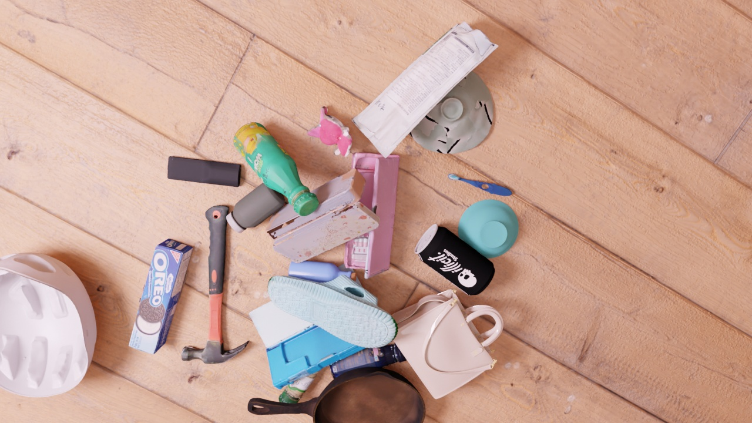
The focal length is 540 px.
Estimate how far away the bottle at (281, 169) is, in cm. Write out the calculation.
Opposite edges: (240, 128), (314, 211)
Actual size ≈ 20.1 cm
Size in the image = √((314 − 240)² + (211 − 128)²) = 111 px
Distance from the camera = focal length × actual size / size in the image = 540 × 20.1 / 111 = 97.8 cm
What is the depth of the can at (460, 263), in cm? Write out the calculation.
Opposite edges: (422, 235), (488, 284)
Actual size ≈ 16.2 cm
Size in the image = √((488 − 422)² + (284 − 235)²) = 82 px
Distance from the camera = focal length × actual size / size in the image = 540 × 16.2 / 82 = 106.7 cm
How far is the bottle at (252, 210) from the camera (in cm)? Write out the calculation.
Opposite edges: (232, 228), (279, 193)
Actual size ≈ 11.4 cm
Size in the image = √((279 − 232)² + (228 − 193)²) = 59 px
Distance from the camera = focal length × actual size / size in the image = 540 × 11.4 / 59 = 104.3 cm
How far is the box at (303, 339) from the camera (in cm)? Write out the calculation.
Opposite edges: (291, 262), (327, 366)
Actual size ≈ 22.5 cm
Size in the image = √((327 − 291)² + (366 − 262)²) = 110 px
Distance from the camera = focal length × actual size / size in the image = 540 × 22.5 / 110 = 110.5 cm
